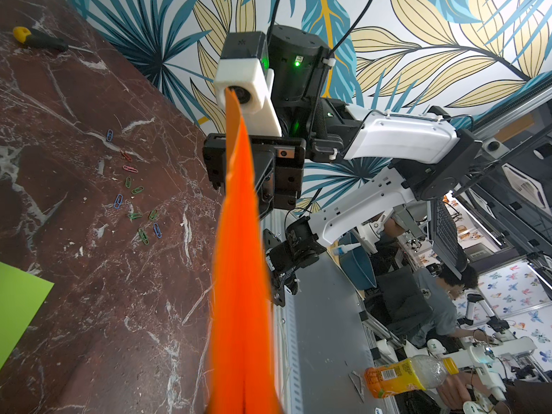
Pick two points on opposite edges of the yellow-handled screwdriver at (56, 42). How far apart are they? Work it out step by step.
Real size: about 15.3 cm
Endpoints: (13, 34), (91, 50)
Size in pixels = sqrt((91 - 13)^2 + (50 - 34)^2) = 80 px
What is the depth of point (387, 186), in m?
0.44
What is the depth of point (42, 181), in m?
0.32
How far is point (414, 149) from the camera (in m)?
0.36
